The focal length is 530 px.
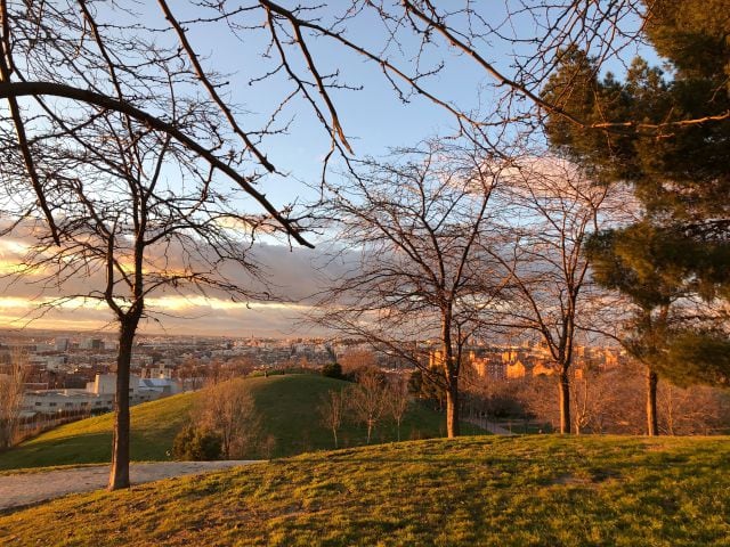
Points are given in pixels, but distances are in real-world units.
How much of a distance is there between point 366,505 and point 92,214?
4482mm

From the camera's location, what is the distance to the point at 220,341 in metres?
32.5

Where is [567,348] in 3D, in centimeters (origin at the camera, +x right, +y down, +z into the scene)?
(501, 185, 1301)

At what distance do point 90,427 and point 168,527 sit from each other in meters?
34.5

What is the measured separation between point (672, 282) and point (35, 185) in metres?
9.11

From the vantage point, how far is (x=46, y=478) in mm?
12969

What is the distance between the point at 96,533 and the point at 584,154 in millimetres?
9651

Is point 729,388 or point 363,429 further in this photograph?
point 363,429

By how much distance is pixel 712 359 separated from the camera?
920 cm

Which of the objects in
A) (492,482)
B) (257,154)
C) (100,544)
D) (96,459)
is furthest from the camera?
(96,459)

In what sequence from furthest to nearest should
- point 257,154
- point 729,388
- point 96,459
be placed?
point 96,459 > point 729,388 > point 257,154

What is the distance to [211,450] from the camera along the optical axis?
1811 cm

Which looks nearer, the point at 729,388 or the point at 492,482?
the point at 492,482

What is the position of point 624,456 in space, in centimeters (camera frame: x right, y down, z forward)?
(412, 290, 834)

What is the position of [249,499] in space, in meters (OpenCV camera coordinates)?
(-1.57, 3.08, 7.15)

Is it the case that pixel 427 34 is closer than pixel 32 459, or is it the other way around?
pixel 427 34

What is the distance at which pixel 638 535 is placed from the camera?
4977 millimetres

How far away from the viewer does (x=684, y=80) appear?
870 cm

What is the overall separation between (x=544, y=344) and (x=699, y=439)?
386 centimetres

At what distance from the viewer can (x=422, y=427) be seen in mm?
37188

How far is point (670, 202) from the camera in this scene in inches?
378

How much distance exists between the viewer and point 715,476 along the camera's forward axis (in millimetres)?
6871

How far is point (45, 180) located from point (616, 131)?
329 cm
